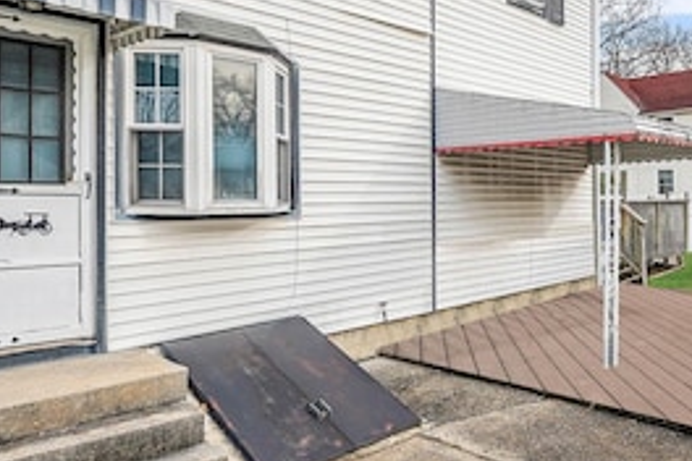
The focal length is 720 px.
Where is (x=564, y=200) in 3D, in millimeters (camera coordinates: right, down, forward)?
(3029, -418, 9431)

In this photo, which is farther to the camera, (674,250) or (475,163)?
(674,250)

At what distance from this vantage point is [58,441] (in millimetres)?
4246

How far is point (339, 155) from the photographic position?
667cm

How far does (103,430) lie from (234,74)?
2.59 m

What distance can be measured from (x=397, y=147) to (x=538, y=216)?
8.90 ft

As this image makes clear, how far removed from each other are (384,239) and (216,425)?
2751 mm

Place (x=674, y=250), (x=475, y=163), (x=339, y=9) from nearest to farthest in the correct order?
1. (x=339, y=9)
2. (x=475, y=163)
3. (x=674, y=250)

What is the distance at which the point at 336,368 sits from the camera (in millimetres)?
5628

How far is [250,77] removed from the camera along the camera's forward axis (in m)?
5.62

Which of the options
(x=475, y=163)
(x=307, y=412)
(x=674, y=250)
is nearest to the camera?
(x=307, y=412)

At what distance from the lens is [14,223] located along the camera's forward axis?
502cm

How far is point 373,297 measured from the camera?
704cm

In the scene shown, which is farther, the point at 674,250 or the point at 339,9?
the point at 674,250

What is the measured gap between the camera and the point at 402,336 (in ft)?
24.2

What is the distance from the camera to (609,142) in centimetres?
577

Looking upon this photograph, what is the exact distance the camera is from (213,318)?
591cm

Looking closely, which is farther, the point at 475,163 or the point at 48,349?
the point at 475,163

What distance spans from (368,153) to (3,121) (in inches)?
118

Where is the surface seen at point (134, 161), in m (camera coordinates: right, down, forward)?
(-1.40, -0.50, 5.40)

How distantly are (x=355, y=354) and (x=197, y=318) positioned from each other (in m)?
1.68

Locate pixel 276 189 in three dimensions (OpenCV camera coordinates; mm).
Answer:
(-484, -334, 5860)

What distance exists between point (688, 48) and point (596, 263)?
27600 mm
